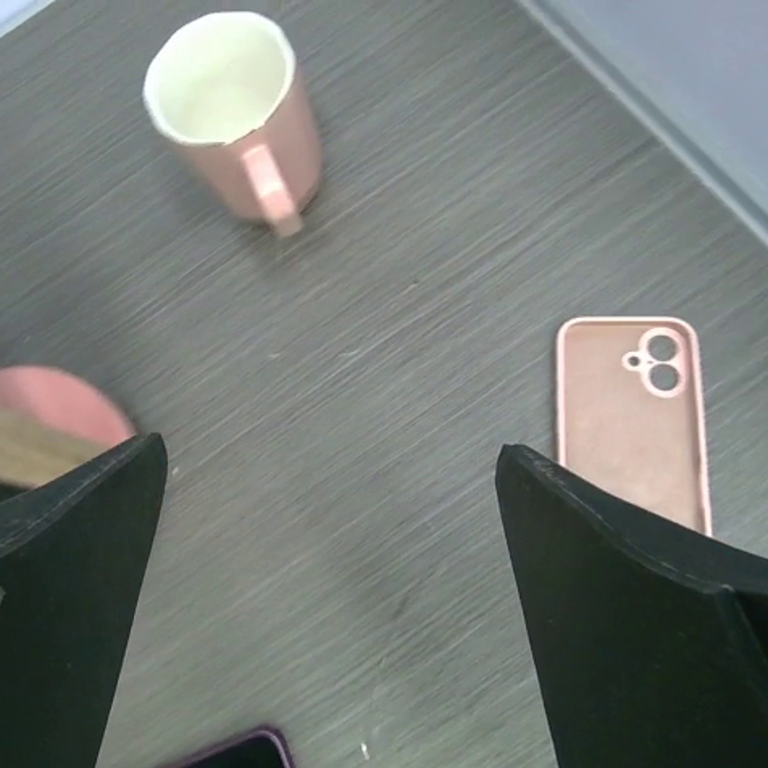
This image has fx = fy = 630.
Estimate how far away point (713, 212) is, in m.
0.38
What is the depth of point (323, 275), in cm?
41.5
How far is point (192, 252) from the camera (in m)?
0.44
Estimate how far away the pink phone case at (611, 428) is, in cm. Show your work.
Actual span ~ 8.0 cm
Endpoints: (557, 433), (703, 422)
Apparent span = sqrt((703 - 557)**2 + (433 - 422)**2) = 146 px
Depth = focal length * actual span / apparent span = 630 * 8.0 / 146 = 34.5 cm
